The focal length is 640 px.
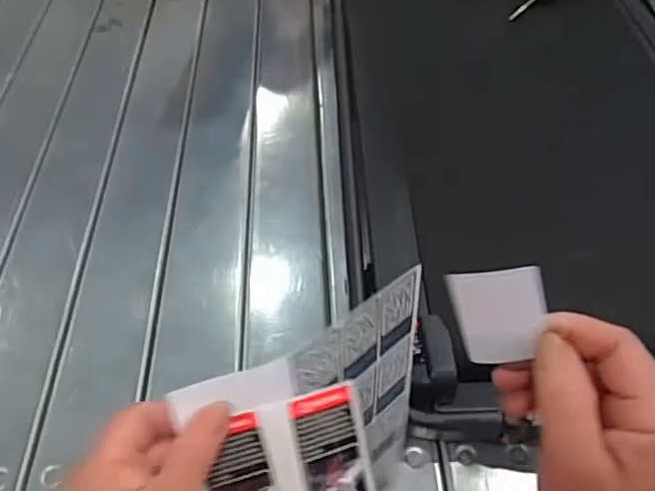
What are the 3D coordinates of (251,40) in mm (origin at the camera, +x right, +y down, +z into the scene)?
(-139, -374, 1158)

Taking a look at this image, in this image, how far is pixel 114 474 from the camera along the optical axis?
11.25 inches

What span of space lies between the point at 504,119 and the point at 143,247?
67.1cm

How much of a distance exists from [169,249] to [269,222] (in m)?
0.13

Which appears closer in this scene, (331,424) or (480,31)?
(331,424)

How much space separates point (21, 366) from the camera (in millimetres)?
699

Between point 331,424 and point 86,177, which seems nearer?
point 331,424

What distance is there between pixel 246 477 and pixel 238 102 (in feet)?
2.59

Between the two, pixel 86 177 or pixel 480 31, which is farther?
pixel 480 31

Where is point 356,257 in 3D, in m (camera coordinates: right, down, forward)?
(0.033, 0.014, 0.710)

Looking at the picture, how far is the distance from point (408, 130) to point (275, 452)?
3.210 ft

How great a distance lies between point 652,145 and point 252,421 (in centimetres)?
80.9

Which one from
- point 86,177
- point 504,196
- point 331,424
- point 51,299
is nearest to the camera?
point 331,424

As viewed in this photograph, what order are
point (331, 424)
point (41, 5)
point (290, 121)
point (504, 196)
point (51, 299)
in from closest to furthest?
point (331, 424)
point (51, 299)
point (290, 121)
point (504, 196)
point (41, 5)

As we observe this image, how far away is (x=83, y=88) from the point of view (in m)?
1.05

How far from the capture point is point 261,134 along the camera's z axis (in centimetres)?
96.7

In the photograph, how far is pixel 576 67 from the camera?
1045 millimetres

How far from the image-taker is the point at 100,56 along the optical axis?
111.8 cm

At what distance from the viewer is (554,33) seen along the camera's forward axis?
3.542 feet

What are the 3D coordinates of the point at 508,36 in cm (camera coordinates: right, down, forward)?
(32.2, -37.2, 113.0)

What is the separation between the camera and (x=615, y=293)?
959mm

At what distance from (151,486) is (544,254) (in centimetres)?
89.4

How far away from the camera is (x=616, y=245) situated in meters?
0.96
